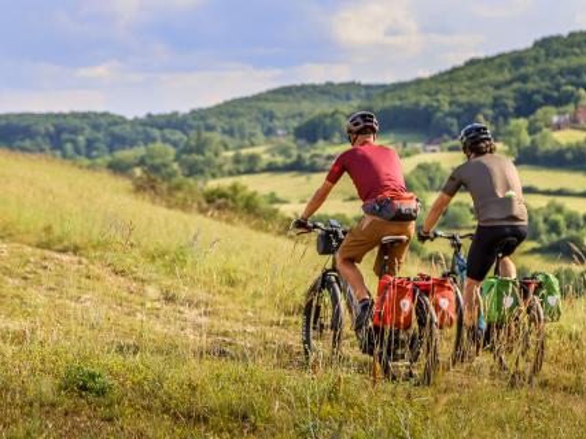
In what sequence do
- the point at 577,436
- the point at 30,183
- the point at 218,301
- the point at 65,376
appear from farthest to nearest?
the point at 30,183, the point at 218,301, the point at 65,376, the point at 577,436

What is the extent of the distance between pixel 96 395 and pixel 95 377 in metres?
0.20

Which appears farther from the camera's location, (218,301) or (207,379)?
(218,301)

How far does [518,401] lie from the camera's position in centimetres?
673

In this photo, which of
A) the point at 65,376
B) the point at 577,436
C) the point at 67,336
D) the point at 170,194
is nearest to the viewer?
the point at 577,436

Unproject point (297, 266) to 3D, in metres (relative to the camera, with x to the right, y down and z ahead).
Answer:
(0.07, 0.85, 14.70)

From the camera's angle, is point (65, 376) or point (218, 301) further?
point (218, 301)

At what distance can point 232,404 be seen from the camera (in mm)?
6463

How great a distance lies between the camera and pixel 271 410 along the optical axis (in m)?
6.30

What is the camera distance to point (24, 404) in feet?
21.3

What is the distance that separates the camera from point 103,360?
7551 millimetres

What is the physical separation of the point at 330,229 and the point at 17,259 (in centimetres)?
740

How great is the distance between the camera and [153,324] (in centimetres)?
1023

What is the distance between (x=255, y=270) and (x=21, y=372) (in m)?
7.26

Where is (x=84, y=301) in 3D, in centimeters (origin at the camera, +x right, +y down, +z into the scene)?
(-289, 113, 1139)

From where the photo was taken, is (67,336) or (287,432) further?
(67,336)

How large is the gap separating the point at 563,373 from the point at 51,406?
5.03 meters

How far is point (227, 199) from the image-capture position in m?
39.5

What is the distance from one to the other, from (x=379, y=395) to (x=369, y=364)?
2213mm

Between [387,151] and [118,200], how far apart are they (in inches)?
745

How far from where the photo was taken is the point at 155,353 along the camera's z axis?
27.4 ft

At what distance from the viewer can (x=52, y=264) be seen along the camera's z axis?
1392 centimetres

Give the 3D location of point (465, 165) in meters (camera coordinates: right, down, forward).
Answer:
(1.62, -0.51, 7.63)
